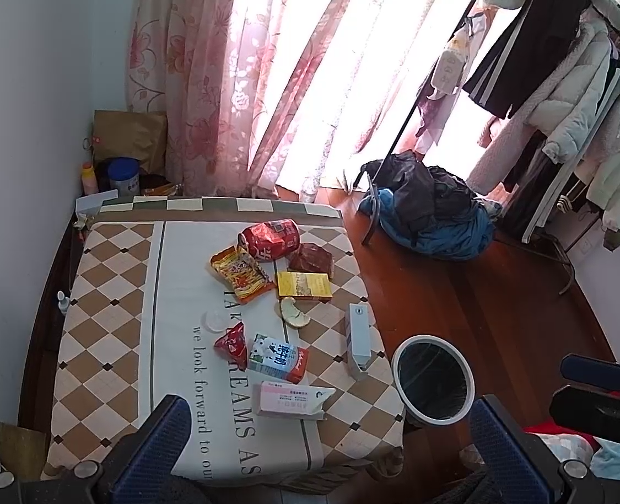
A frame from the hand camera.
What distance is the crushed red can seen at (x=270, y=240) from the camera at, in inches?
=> 23.7 in
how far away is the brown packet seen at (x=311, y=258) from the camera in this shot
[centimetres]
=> 64.2 cm
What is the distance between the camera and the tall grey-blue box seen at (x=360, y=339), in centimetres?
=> 52.8 cm
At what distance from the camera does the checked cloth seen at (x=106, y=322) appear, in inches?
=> 18.3 in
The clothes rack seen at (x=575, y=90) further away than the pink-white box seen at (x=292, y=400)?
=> Yes
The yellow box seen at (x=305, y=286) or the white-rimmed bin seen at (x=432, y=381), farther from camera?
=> The white-rimmed bin
